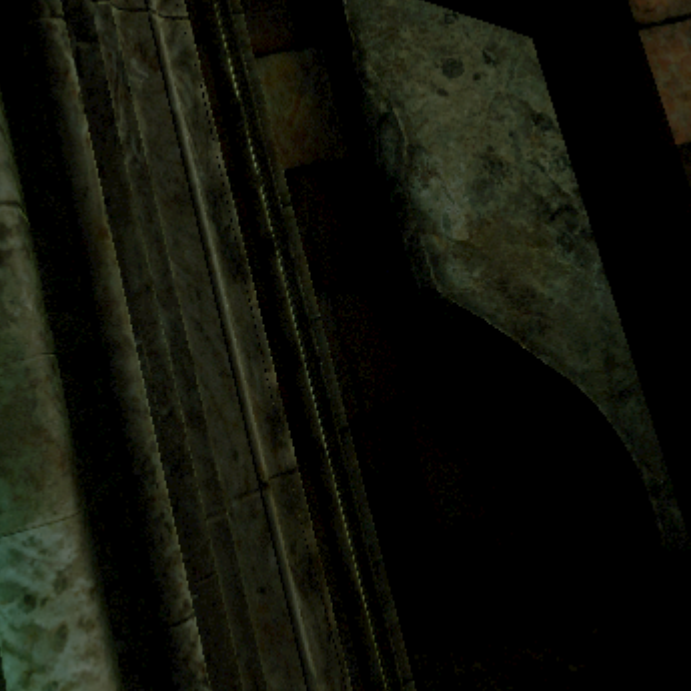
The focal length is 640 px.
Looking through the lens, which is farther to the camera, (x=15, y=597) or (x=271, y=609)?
(x=271, y=609)

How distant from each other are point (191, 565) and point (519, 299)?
4819mm

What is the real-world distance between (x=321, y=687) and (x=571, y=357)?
14.9ft

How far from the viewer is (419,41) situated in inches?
218

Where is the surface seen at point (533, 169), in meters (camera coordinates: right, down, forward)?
(1.56, -1.52, 5.64)

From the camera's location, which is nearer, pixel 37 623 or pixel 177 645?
pixel 37 623

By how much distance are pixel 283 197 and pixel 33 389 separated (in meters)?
2.34

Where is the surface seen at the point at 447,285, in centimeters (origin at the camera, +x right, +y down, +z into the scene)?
(83, -52, 557)

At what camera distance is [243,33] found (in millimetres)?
3088

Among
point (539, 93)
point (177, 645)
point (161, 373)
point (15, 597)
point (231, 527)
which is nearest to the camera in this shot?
point (15, 597)

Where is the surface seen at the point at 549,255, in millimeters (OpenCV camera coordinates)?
(1677, -785, 5705)

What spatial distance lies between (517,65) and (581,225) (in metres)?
1.48

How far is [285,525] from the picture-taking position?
67.5 inches

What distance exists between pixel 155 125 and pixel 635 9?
10.0ft

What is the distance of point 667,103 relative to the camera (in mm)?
3556

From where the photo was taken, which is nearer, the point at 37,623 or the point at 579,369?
the point at 37,623

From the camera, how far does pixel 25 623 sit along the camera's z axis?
0.91 meters

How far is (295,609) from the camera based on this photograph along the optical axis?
1.67 m

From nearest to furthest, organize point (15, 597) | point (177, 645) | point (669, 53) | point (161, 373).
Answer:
point (15, 597) < point (177, 645) < point (161, 373) < point (669, 53)

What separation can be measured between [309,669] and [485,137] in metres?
4.84

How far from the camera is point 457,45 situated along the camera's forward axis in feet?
18.2

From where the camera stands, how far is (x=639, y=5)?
3.55m

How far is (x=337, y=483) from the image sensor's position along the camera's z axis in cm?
303
